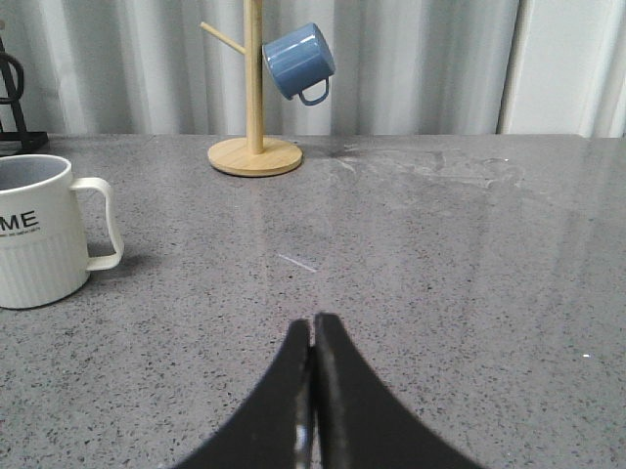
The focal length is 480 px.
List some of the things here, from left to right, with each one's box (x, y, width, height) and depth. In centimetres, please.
- white mug: [0, 154, 123, 155], 34.2 cm
- black metal stand: [0, 38, 48, 118], 67.5 cm
- black mug: [0, 51, 24, 54], 56.8 cm
- wooden mug stand: [201, 0, 101, 177], 63.3 cm
- blue mug: [262, 22, 73, 84], 55.4 cm

